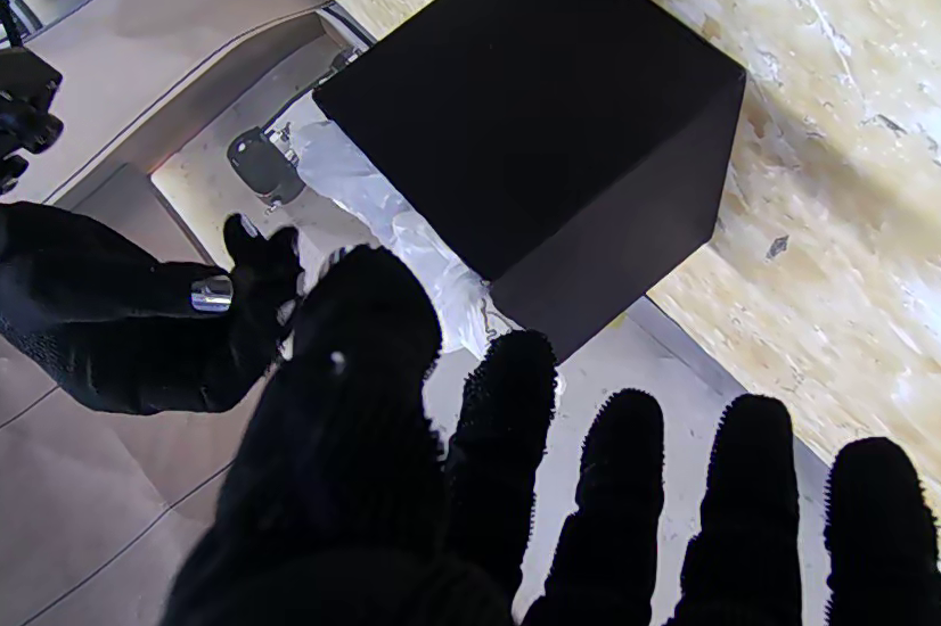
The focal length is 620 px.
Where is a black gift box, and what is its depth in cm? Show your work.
Pixel: (537, 107)
Opposite edges: (436, 231), (674, 21)
Apparent size = sqrt((674 - 436)**2 + (231 - 21)**2) = 317 px
Real size ~ 14.4 cm
Depth = focal length * real size / apparent size = 620 * 14.4 / 317 = 28.2 cm
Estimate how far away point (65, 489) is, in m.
0.617
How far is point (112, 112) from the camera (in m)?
0.791
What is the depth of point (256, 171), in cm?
77.7
